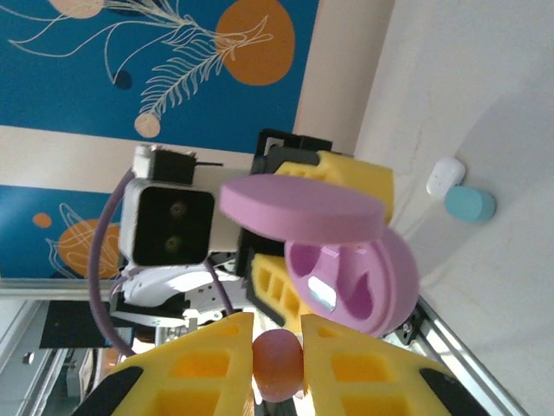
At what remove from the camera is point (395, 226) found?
0.579 meters

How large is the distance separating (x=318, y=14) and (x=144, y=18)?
33.0cm

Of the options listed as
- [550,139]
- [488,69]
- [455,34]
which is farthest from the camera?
[455,34]

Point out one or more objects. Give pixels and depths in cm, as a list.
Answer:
- white case (445,176): 45.2 cm

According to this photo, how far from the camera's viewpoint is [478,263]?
41.4cm

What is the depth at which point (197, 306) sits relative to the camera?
0.515 meters

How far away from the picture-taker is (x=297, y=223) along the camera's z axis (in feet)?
0.267

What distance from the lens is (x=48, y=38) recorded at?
59.9 centimetres

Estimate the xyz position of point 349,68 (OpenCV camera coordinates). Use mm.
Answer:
(160, -296, 722)

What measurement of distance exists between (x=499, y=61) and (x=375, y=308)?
0.439 meters

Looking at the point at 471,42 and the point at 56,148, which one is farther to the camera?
the point at 56,148

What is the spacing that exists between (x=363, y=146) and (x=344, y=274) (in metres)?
0.636

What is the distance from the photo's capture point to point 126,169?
0.722 m

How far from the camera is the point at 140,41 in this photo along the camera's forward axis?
0.627 m

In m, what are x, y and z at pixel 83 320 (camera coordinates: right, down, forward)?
(-0.498, 0.296, 0.878)

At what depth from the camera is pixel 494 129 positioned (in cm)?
40.5

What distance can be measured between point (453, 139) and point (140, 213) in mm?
449

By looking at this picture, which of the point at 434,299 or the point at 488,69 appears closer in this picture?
the point at 488,69
